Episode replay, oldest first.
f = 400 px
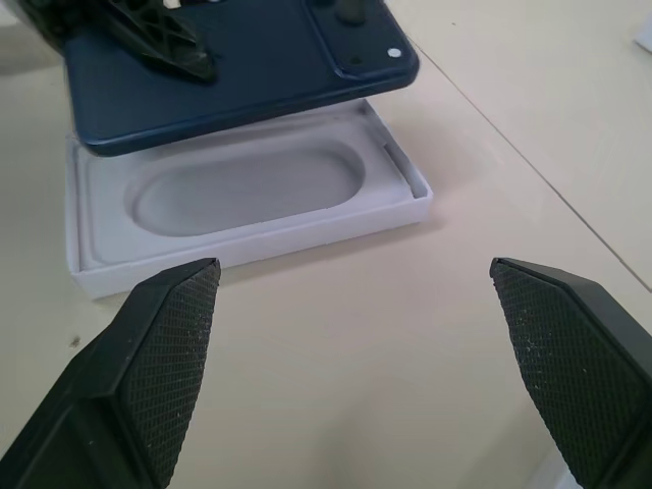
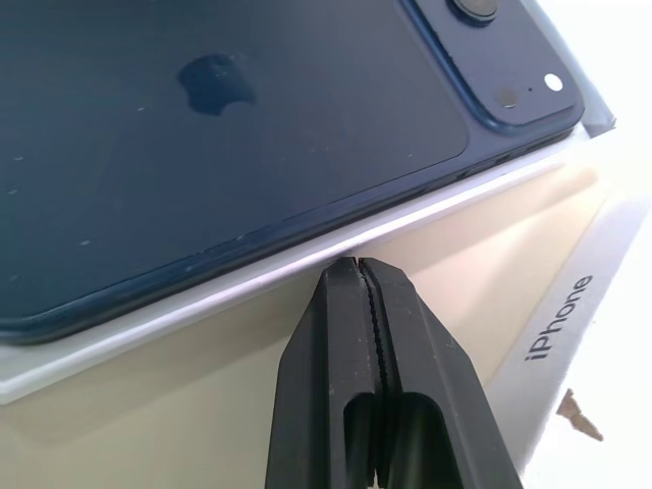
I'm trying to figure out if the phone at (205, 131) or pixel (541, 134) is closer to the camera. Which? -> phone at (205, 131)
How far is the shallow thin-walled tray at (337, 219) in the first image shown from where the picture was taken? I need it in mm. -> 210
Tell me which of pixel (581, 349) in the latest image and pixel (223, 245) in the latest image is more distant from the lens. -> pixel (581, 349) in the latest image
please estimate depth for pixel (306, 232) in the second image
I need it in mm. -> 84
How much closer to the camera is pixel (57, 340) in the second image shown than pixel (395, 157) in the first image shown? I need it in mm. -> 168
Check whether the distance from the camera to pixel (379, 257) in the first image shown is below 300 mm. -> Yes.
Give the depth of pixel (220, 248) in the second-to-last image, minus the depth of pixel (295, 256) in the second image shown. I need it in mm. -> 112
